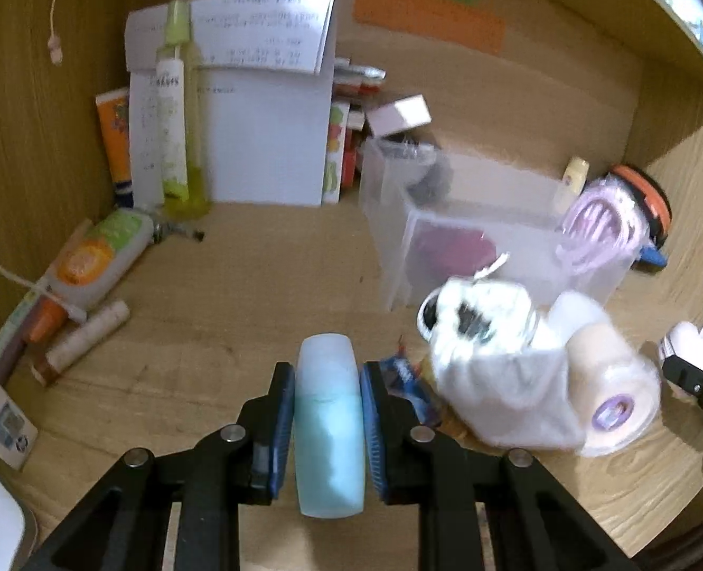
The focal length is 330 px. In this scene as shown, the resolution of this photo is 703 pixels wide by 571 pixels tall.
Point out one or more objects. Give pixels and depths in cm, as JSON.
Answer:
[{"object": "pale blue bottle", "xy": [328, 424], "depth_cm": 9.6}, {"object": "white drawstring bag", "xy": [493, 361], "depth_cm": 13.8}]

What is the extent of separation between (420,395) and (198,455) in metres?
0.130

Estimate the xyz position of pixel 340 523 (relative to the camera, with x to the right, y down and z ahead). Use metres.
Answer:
(-0.003, 0.105, 0.115)

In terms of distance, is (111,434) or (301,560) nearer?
(301,560)

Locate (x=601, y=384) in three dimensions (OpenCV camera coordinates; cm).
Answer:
(13.1, 5.0, 12.6)

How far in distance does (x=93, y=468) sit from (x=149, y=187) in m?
0.276

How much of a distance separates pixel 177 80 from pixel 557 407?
343 mm

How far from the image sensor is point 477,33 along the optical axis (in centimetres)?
31.4

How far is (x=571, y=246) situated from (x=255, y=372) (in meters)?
0.236

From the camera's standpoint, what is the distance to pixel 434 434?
0.076 meters

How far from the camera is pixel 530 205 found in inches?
13.95

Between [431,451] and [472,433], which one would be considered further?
[472,433]

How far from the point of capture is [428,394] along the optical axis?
0.170 m

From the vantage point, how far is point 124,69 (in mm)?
222

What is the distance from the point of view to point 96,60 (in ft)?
0.581

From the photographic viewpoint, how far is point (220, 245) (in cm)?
26.1

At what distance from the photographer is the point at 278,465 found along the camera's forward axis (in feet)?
0.228

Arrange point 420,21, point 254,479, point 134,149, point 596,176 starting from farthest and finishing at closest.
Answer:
point 596,176
point 420,21
point 134,149
point 254,479
